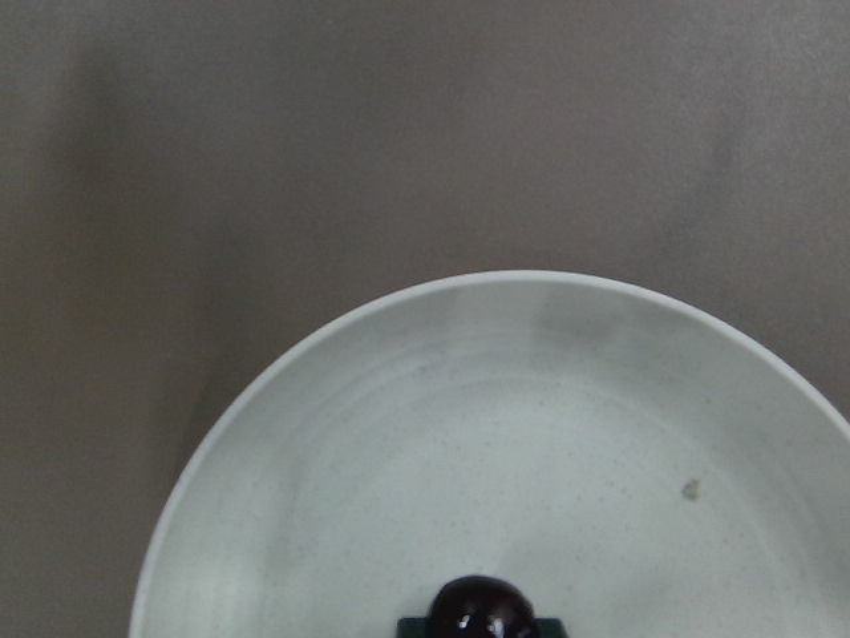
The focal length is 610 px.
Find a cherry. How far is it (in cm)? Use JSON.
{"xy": [473, 605], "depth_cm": 15.1}
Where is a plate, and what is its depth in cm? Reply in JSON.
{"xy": [574, 437], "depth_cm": 17.8}
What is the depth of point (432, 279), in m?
0.192
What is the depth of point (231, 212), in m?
0.200
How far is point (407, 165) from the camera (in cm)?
19.7
